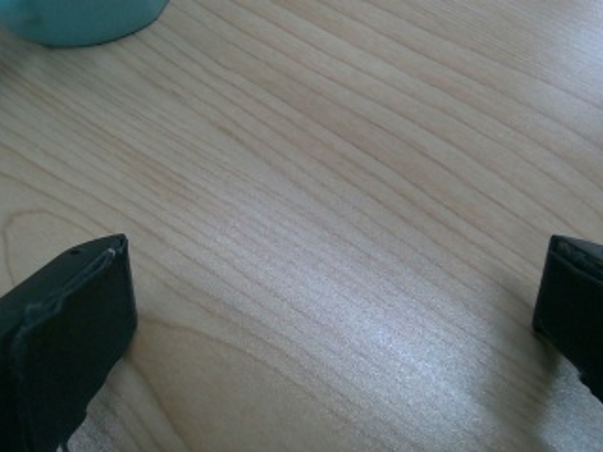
Of pixel column 244, row 349 and pixel column 592, row 129, the more distant from the viewpoint is pixel column 592, row 129.
The photo places pixel column 279, row 287 at a depth of 10 cm.
The straight-line distance between pixel column 279, row 287 and pixel column 522, row 309 is 6 cm.
The range from the camera to pixel column 6, row 198 is 11 cm.
The depth of pixel column 187, row 353 is 9 cm.
In this image, the depth of pixel column 522, row 309 is roughly 10 cm.
In the real scene, pixel column 6, row 198 and pixel column 193, row 322 are separated by 7 cm, point to point.
Pixel column 244, row 349 and pixel column 592, row 129 are 12 cm apart.
